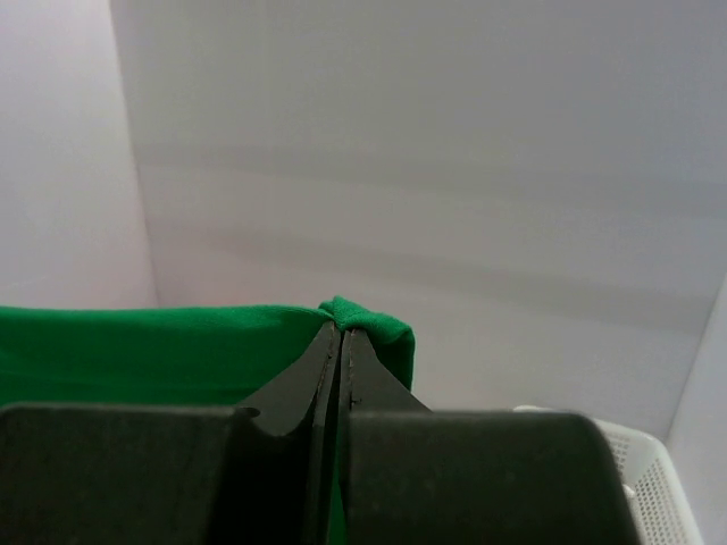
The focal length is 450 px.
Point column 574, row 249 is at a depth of 0.760 meters.
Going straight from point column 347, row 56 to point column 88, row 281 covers 0.744 meters.
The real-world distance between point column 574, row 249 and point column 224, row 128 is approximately 0.724 meters.
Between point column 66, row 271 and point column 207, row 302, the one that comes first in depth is point column 66, row 271.
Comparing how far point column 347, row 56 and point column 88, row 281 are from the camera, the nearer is point column 347, row 56.
